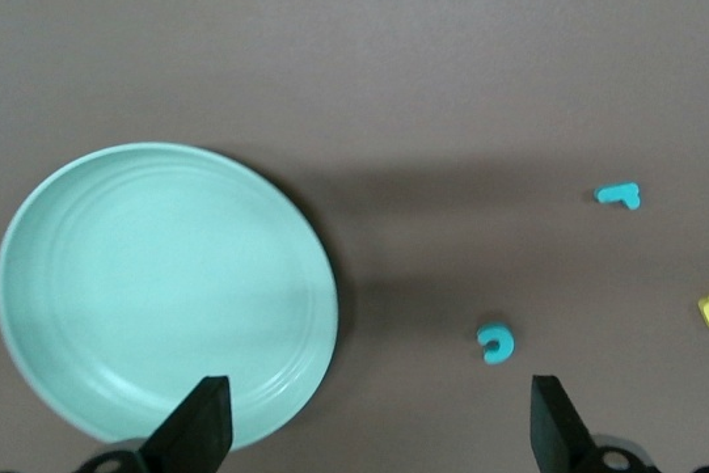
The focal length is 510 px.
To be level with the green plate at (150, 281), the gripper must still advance 5.9 in.
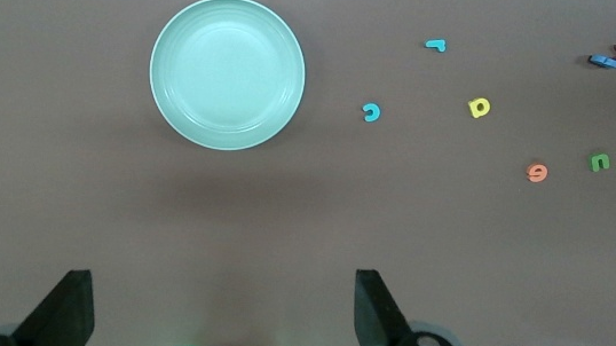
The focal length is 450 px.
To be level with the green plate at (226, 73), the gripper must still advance 16.9 in.
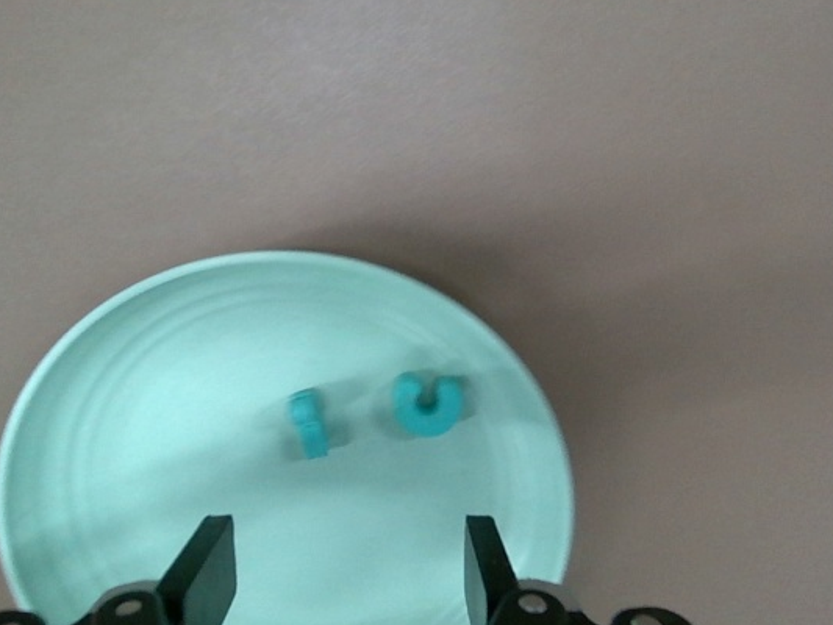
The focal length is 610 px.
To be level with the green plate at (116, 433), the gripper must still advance 2.2 in.
